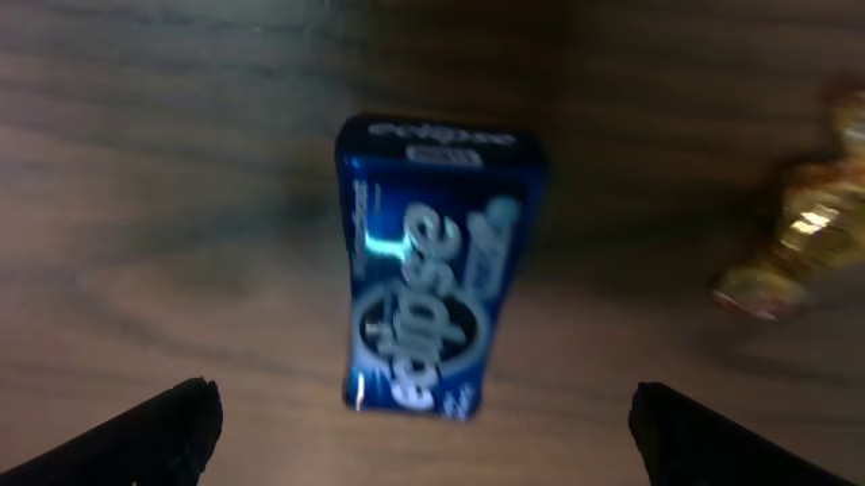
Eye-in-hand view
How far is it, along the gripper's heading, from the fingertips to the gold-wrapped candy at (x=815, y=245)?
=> approximately 0.019 m
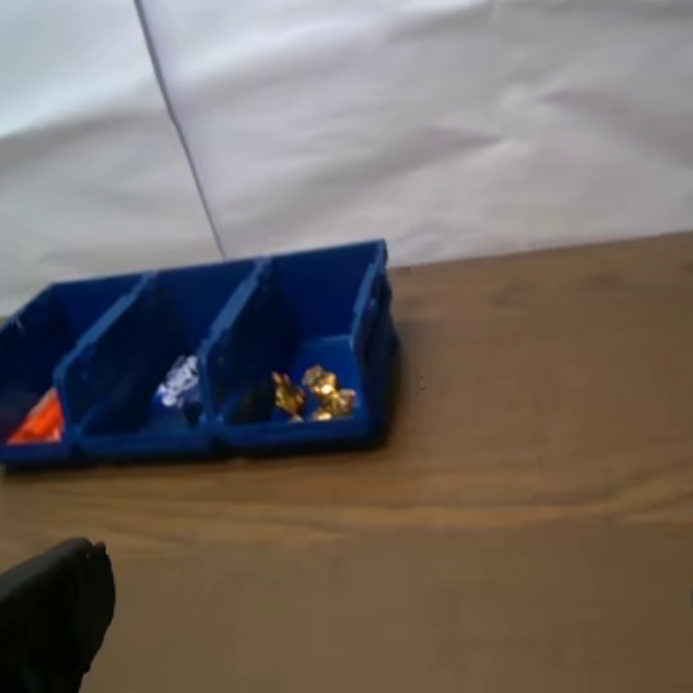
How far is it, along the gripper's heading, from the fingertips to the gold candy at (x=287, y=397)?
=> approximately 0.303 m
